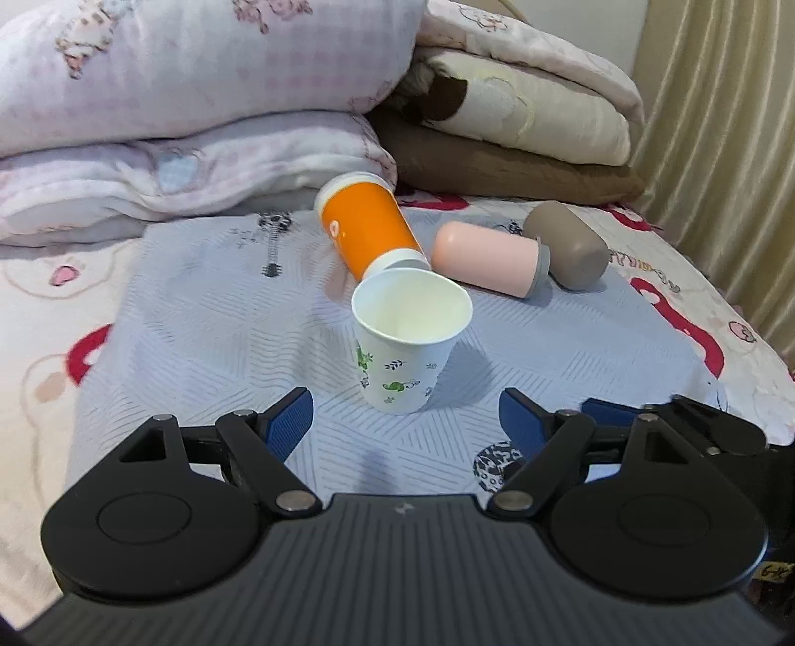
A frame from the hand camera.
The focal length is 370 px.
Distance, the orange cup @ (x=360, y=214) to the pink cylinder @ (x=492, y=259), in centimetres?
13.3cm
How much is the width of the pink cylinder, in centimetres?
6.0cm
From this vantage point, how far off is the orange cup, in centimetres?
33.4cm
Tell me the actual length of the pink cylinder. [centimetres]
11.7cm
